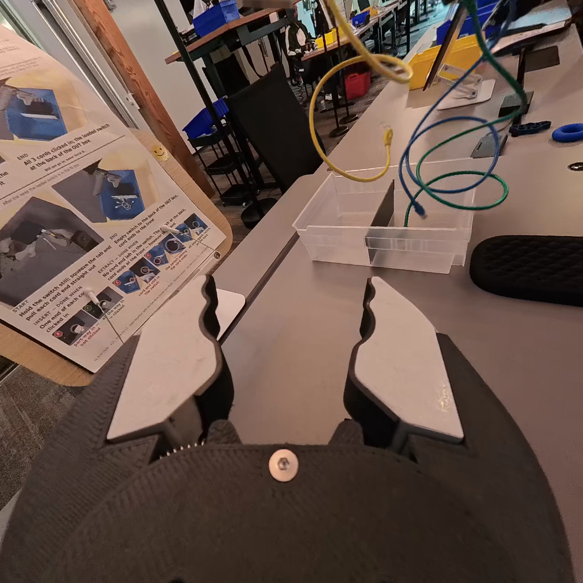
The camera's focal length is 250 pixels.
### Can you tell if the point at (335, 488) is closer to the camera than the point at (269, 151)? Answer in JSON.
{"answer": true}

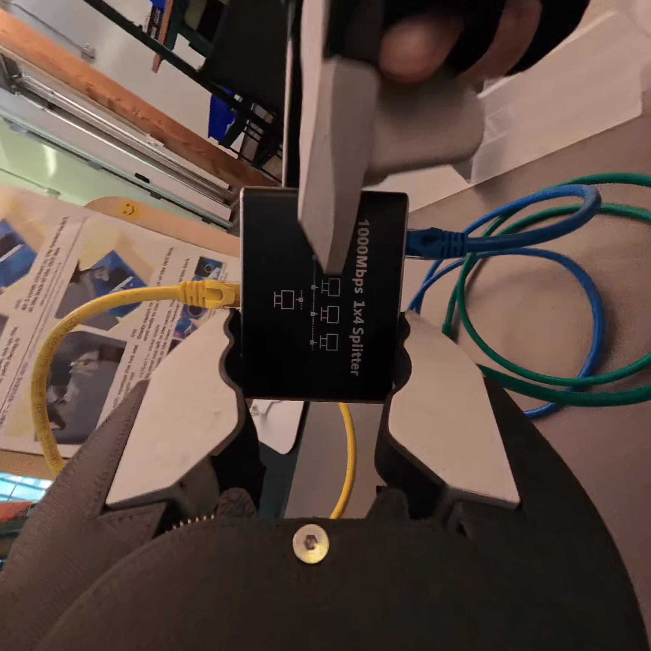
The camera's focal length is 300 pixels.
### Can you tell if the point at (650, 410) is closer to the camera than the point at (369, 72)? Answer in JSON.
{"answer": false}

